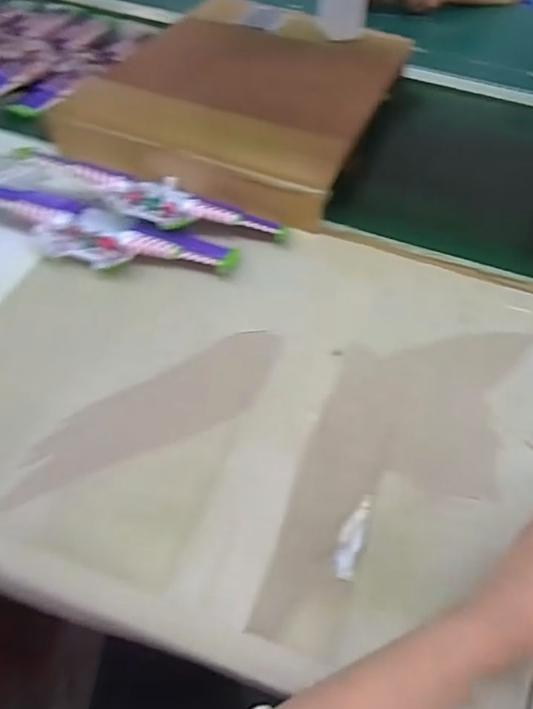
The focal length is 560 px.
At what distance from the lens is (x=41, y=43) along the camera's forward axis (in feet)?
2.74

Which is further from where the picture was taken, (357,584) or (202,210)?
(202,210)

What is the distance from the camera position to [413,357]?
1.734 ft

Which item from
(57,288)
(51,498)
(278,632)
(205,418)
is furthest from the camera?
(57,288)

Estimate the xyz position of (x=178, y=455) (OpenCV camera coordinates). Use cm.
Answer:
(-6.9, 7.8, 48.1)

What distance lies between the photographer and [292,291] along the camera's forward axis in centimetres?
57.5

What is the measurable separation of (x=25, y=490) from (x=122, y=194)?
29.7 cm

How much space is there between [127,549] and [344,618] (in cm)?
16.0

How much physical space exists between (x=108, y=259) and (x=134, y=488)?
9.34 inches

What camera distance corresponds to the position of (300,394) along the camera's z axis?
512mm

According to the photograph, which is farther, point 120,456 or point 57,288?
point 57,288

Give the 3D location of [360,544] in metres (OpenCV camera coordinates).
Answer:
(0.072, 0.138, 0.439)

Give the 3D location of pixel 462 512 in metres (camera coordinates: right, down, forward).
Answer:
(0.160, 0.125, 0.461)

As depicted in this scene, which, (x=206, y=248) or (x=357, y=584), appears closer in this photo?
(x=357, y=584)

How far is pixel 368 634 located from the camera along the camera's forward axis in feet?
1.35

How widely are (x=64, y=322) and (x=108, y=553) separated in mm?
221

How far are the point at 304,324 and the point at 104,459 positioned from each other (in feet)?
0.70

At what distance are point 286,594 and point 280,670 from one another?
4.4 centimetres

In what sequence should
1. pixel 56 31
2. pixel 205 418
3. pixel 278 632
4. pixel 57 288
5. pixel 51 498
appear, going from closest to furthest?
1. pixel 278 632
2. pixel 51 498
3. pixel 205 418
4. pixel 57 288
5. pixel 56 31

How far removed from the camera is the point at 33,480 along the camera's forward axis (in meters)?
0.46

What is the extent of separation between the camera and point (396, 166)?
134.1 centimetres

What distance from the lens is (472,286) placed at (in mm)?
573

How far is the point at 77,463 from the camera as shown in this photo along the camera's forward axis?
47.4 cm
